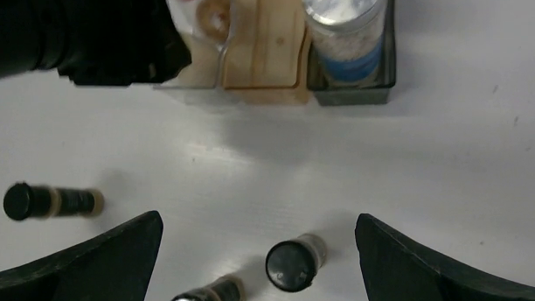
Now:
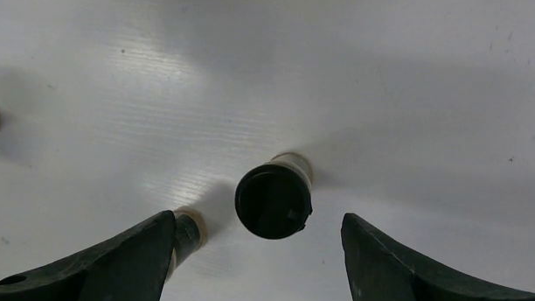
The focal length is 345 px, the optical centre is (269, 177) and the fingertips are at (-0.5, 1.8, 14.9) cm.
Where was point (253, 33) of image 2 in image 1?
[287, 147]
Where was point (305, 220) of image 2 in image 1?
[312, 279]
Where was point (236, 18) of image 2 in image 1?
[275, 138]
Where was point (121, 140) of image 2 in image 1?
[188, 222]
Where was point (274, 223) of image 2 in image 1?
[291, 281]
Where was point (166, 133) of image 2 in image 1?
[220, 218]
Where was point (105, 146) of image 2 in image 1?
[175, 226]
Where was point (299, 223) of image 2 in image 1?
[307, 281]
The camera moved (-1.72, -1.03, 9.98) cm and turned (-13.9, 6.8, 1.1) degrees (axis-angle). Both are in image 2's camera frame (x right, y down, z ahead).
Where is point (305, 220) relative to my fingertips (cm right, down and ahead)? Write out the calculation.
In image 1: (312, 279)
Lens distortion: small
Without the rotation = (312, 279) rotated by (13.9, -6.8, -1.1) degrees = (271, 192)
Parallax in x = 271 - 305 = -34 px
Pixels from centre = 271 - 269 = 2 px
Depth = (focal length * move right - pixels from centre * move ahead) / parallax = (345 * (-1.72) - 2 * 9.98) / (-34) = (-593.4 - 19.96) / (-34) = -613.36 / (-34) = 18.0 cm
Right of the camera = (x - centre x) * depth / focal length = (305 - 269) * 18.0 / 345 = 1.9 cm
Down from the camera = (y - centre y) * depth / focal length = (220 - 177) * 18.0 / 345 = 2.2 cm
From the fingertips = (right, down, depth) - fingertips = (1.9, 2.2, 18.0) - (-0.5, 1.8, 14.9) = (2.4, 0.4, 3.1) cm
Would closing now pinch that exact spot? no
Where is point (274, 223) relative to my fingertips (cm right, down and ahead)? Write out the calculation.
In image 1: (291, 281)
Lens distortion: small
Without the rotation = (291, 281) rotated by (13.9, -6.8, -1.1) degrees = (251, 194)
Parallax in y = 194 - 223 = -29 px
Pixels from centre = 194 - 177 = 17 px
Depth = (focal length * move down - pixels from centre * move ahead) / parallax = (345 * (-1.03) - 17 * 9.98) / (-29) = (-355.35 - 169.66) / (-29) = -525.01 / (-29) = 18.1 cm
Right of the camera = (x - centre x) * depth / focal length = (274 - 269) * 18.1 / 345 = 0.3 cm
Down from the camera = (y - centre y) * depth / focal length = (223 - 177) * 18.1 / 345 = 2.4 cm
From the fingertips = (right, down, depth) - fingertips = (0.3, 2.4, 18.1) - (-0.5, 1.8, 14.9) = (0.8, 0.6, 3.2) cm
Would closing now pinch that exact spot? no
